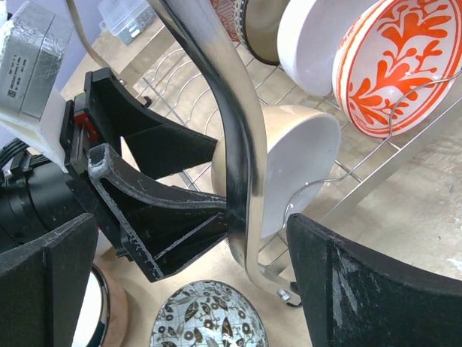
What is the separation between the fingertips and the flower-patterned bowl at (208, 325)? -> About 20.1 centimetres.
